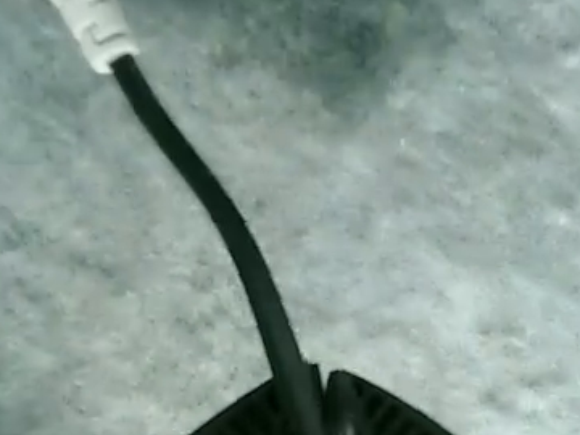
Seen from the camera, pixel 132,371 lies at a depth of 18.7 centimeters.
Seen from the camera, pixel 514,7 lies at a depth of 15.7 centimeters.
Seen from the camera, pixel 284,292 lies at a depth of 17.9 centimeters.
Seen from the camera, pixel 532,265 lies at a depth of 17.3 centimeters.
